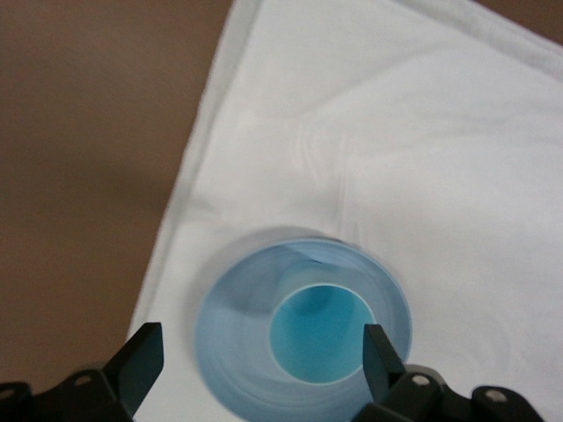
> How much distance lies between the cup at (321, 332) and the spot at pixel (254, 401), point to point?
10.9cm
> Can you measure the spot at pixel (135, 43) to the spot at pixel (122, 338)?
26.0cm
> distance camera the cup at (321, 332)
28.7cm
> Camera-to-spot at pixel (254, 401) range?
32.8cm
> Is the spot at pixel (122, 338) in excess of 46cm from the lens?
no
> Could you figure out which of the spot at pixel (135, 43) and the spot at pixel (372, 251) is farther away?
the spot at pixel (372, 251)
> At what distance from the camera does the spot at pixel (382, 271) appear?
30.3cm
